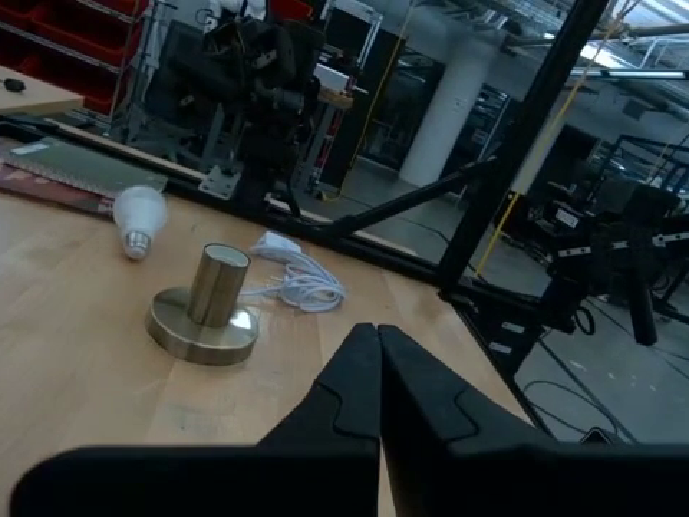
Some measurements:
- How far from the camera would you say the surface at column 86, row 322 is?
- 14.4 inches
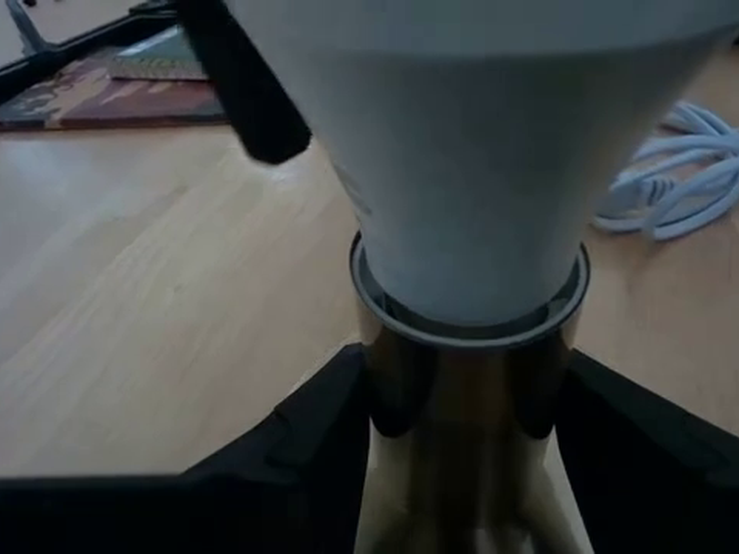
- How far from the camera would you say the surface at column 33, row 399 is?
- 6.9 inches
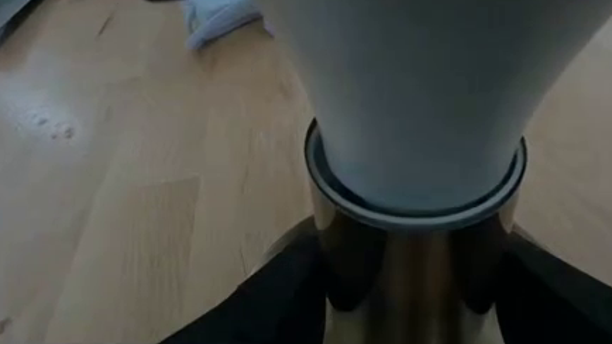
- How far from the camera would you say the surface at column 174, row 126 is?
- 9.3 inches
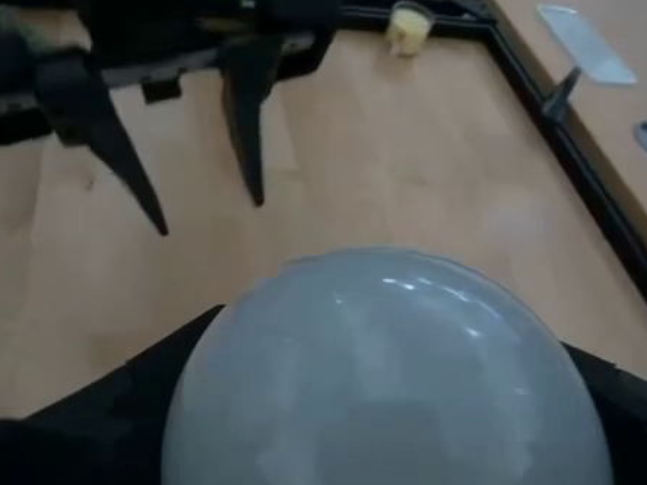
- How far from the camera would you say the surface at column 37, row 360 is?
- 11.4 inches
